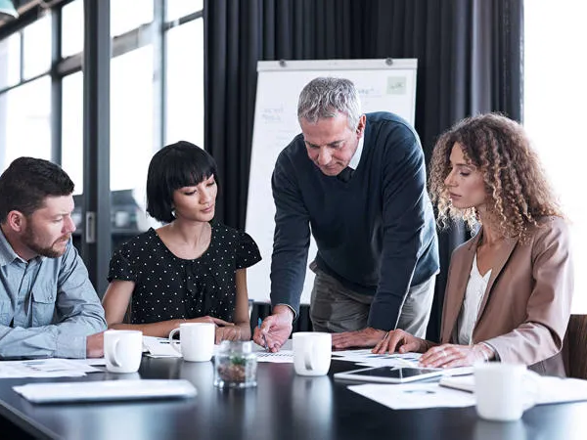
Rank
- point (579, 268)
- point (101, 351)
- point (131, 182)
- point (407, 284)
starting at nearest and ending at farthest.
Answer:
point (101, 351)
point (407, 284)
point (579, 268)
point (131, 182)

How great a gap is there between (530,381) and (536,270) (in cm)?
62

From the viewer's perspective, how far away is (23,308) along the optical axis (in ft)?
7.27

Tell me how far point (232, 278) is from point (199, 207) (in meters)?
0.25

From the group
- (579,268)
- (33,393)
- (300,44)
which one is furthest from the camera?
(300,44)

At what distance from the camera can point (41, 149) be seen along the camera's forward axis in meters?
7.59

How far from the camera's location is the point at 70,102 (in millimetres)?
6915

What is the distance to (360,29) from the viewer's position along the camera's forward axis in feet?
14.6

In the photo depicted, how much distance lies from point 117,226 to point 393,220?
2.76m

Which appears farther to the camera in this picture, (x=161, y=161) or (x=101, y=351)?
(x=161, y=161)

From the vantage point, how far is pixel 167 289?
2572 millimetres

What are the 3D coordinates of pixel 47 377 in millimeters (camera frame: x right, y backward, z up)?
(-428, -1595, -275)

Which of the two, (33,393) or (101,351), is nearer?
(33,393)

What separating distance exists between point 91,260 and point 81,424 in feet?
11.7

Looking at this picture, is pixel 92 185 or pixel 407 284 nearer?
pixel 407 284

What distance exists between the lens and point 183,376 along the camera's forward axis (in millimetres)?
1651

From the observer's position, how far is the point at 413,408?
1319mm

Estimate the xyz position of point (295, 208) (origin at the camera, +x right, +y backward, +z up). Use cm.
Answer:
(1, -262, 3)

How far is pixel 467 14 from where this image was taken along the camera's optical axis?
3.80m

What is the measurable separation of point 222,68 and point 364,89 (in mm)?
766

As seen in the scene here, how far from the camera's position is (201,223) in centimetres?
265

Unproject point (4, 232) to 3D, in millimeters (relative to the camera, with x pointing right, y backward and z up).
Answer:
(-700, -2217, -30)

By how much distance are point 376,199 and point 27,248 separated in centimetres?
95
